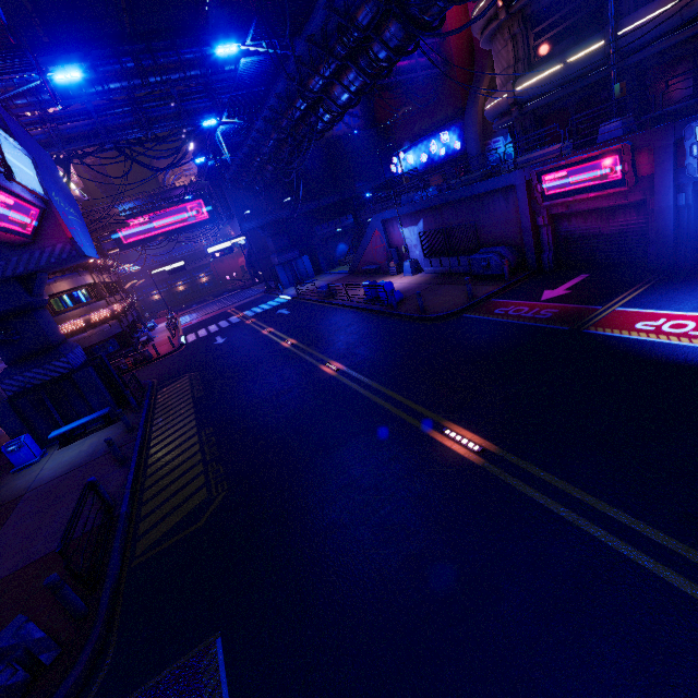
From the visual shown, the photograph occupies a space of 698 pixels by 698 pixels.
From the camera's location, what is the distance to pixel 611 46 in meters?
12.3

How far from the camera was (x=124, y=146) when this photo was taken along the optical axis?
22.7 metres

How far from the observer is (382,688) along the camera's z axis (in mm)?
4418

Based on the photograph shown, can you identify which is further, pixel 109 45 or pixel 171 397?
pixel 109 45

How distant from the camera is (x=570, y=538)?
17.5ft

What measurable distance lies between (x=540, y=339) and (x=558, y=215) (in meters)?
8.30

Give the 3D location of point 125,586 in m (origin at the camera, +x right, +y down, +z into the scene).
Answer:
(-4.69, 4.98, 7.33)

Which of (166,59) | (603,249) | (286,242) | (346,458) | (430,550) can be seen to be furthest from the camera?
(286,242)

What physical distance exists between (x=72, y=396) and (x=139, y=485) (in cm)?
877

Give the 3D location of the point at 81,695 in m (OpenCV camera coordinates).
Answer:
(-4.26, 5.52, 5.56)

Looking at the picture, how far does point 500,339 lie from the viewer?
12.1 metres

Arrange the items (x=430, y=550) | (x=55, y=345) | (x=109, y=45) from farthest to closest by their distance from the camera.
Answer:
(x=109, y=45) > (x=55, y=345) > (x=430, y=550)

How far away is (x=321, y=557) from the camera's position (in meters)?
6.44

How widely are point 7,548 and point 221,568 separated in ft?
25.0

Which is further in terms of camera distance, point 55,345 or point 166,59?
point 166,59

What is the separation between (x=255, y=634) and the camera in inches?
219

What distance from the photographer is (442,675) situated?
4348 millimetres

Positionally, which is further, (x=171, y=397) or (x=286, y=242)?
(x=286, y=242)

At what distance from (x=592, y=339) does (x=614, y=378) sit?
2.24m

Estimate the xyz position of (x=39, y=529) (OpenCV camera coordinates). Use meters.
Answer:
(-8.91, 5.20, 10.06)

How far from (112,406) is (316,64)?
1876cm

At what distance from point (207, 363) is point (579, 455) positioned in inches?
788

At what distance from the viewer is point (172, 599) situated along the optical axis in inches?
262
